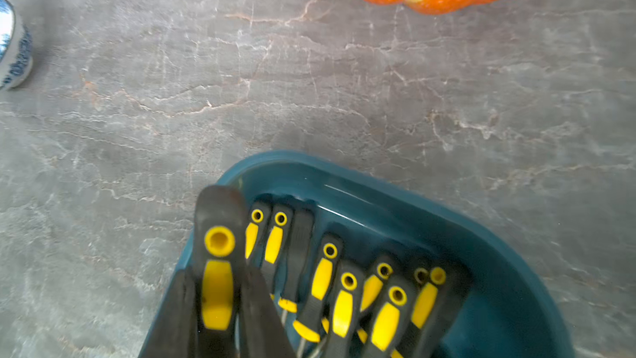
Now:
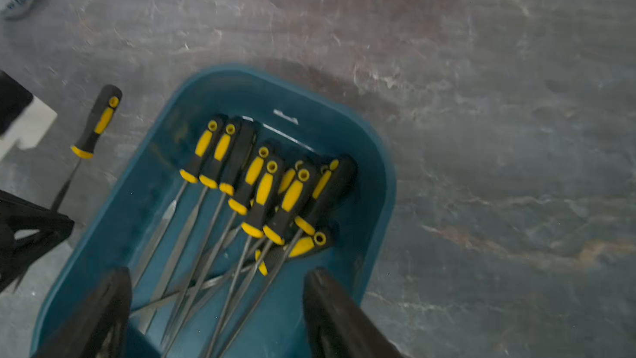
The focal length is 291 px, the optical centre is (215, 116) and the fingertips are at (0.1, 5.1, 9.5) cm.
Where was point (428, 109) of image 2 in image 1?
[551, 166]
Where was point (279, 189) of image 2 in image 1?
[361, 306]
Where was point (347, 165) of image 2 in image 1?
[459, 278]
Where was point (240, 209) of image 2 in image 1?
[311, 336]
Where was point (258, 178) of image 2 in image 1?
[330, 292]
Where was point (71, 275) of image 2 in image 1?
out of view
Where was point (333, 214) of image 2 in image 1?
[442, 338]
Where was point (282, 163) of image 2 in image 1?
[361, 274]
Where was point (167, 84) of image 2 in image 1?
[192, 154]
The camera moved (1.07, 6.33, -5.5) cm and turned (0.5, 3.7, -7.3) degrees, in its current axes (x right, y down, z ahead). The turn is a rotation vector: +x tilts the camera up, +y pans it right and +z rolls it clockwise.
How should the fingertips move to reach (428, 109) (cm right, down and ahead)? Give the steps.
Same point in image 1: (551, 166)
Lens distortion: small
With the camera's turn undone = (551, 166) rotated by (-0.5, -3.7, 7.3) degrees = (502, 204)
Disparity in y = 204 - 109 = 95 px
Pixels from centre = 204 - 116 = 88 px
Depth = (focal length * move down - pixels from centre * move ahead) / disparity = (291 * 6.33 - 88 * (-5.5)) / 95 = (1842.03 - (-484)) / 95 = 2326.03 / 95 = 24.5 cm
Right of the camera = (x - centre x) * depth / focal length = (428 - 215) * 24.5 / 291 = 17.9 cm
Down from the camera = (y - centre y) * depth / focal length = (109 - 116) * 24.5 / 291 = -0.6 cm
Offset = (right, down, depth) - fingertips = (17.9, -0.6, 24.5) - (0.1, 5.1, 9.5) = (17.8, -5.7, 15.0) cm
Would closing now pinch that exact spot? no
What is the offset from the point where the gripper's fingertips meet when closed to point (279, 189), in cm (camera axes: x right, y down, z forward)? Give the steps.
Same point in image 1: (361, 306)
Lens distortion: small
With the camera's turn undone = (361, 306) rotated by (-0.5, -3.7, 7.3) degrees = (314, 320)
Disparity in y = 320 - 189 = 131 px
Pixels from centre = 320 - 116 = 204 px
Depth = (focal length * move down - pixels from centre * move ahead) / disparity = (291 * 6.33 - 204 * (-5.5)) / 131 = (1842.03 - (-1122)) / 131 = 2964.03 / 131 = 22.6 cm
Right of the camera: about 5.0 cm
Down from the camera: about 5.3 cm
Offset = (right, down, depth) - fingertips = (5.0, 5.3, 22.6) - (0.1, 5.1, 9.5) = (4.9, 0.2, 13.1) cm
Would closing now pinch that exact spot? no
